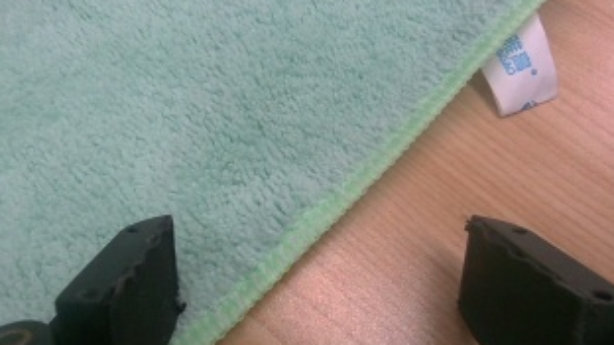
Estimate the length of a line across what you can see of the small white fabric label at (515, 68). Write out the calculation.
Actual size: about 2.0 cm
Opposite edges: (488, 80), (550, 54)
Size in pixels = sqrt((550 - 488)^2 + (80 - 54)^2) = 67 px
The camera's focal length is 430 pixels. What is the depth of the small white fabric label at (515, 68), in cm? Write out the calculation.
Depth = focal length * actual size / size in pixels = 430 * 2.0 / 67 = 12.8 cm
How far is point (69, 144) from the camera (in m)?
0.11
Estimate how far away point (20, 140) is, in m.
0.11
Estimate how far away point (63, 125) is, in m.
0.11
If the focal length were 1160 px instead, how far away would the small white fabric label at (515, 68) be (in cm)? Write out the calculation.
Depth = focal length * actual size / size in pixels = 1160 * 2.0 / 67 = 34.6 cm
